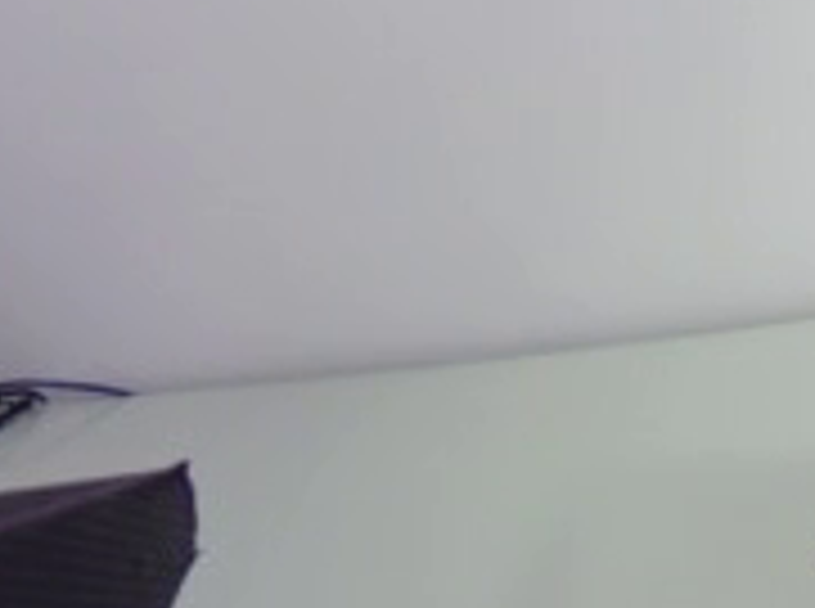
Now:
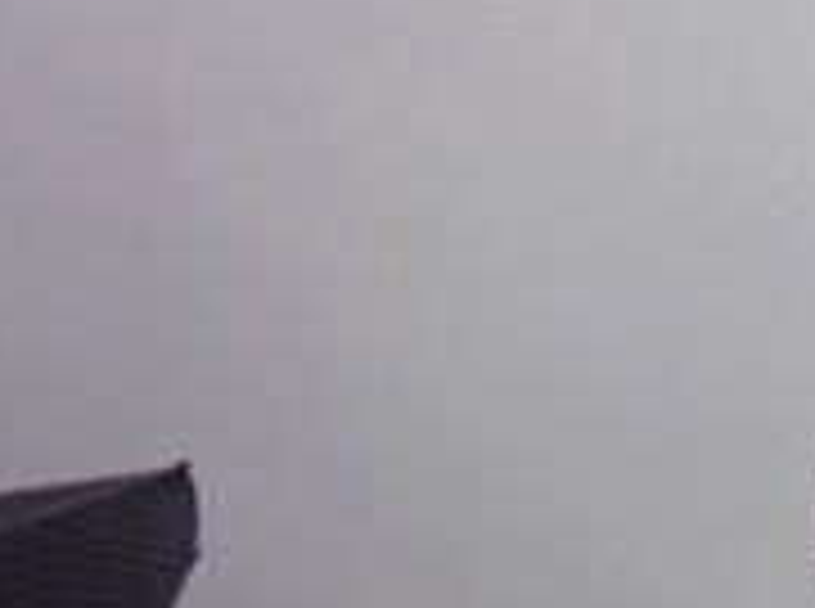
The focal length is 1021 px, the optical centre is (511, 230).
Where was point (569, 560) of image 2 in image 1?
out of view
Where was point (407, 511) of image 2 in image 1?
out of view
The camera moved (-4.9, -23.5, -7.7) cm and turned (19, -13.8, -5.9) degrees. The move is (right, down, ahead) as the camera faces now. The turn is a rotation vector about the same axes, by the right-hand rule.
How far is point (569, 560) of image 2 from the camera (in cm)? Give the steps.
Match in image 1: out of view, so can't triangulate
Depth ≈ 85.1 cm
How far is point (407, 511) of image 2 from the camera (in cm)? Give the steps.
Match in image 1: out of view, so can't triangulate
Depth ≈ 88.0 cm
